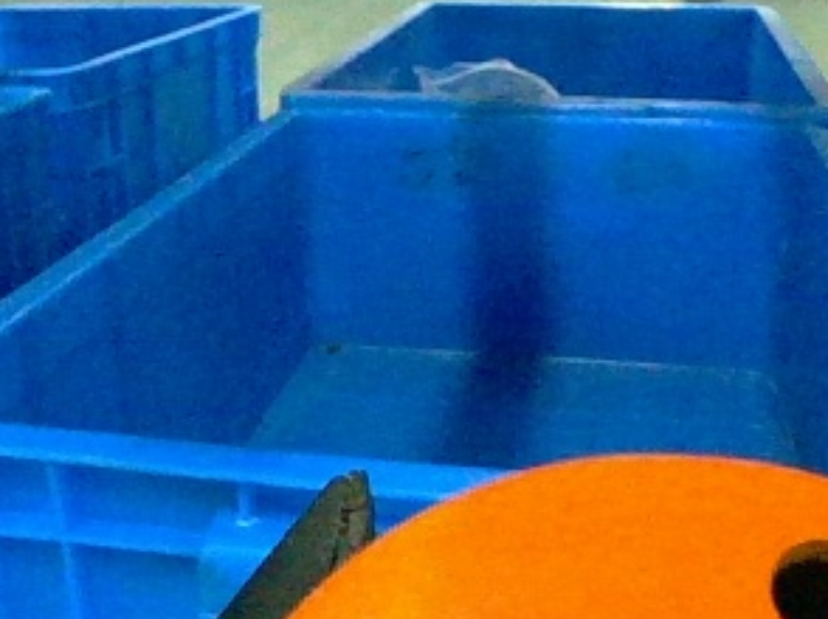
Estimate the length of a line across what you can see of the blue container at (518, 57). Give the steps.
True span ≈ 34.1 cm
Edges: (352, 51), (813, 70)
Apparent span = √((813 − 352)² + (70 − 51)²) = 461 px
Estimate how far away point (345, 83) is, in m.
0.805
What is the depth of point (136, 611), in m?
0.314
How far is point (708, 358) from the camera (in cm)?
69.7
